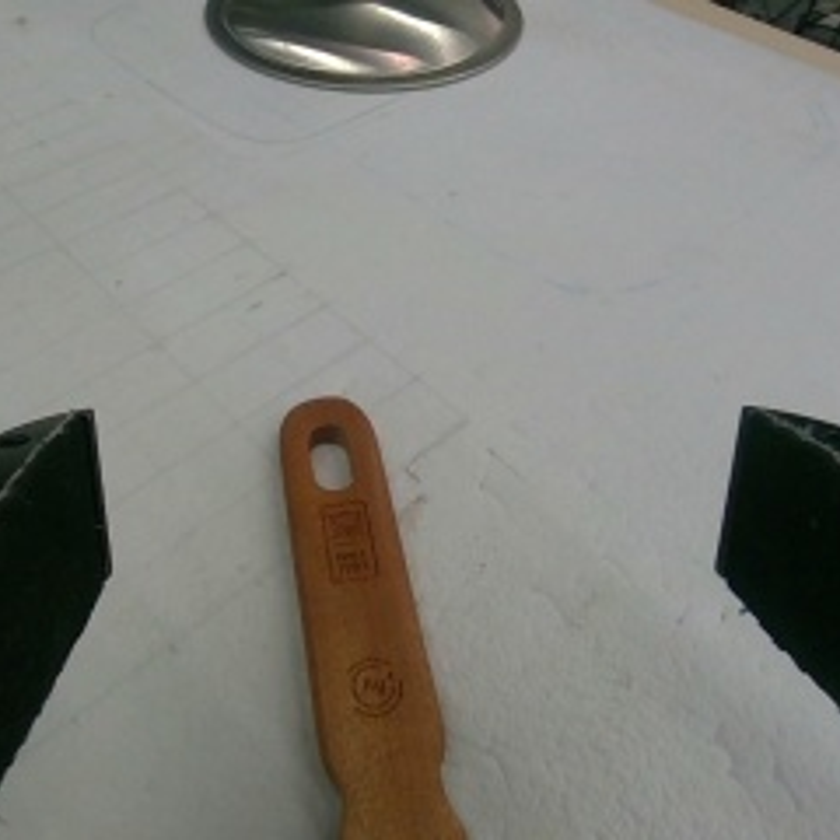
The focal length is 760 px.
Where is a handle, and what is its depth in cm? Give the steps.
Location: (379, 733)
Opposite edges: (305, 636), (414, 614)
Apparent size = √((414 - 305)² + (636 - 614)²) = 111 px
Actual size ≈ 2.3 cm
Depth = focal length × actual size / apparent size = 760 × 2.3 / 111 = 15.7 cm
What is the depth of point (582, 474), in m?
0.194
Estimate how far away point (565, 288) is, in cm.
23.8
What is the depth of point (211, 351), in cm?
21.9
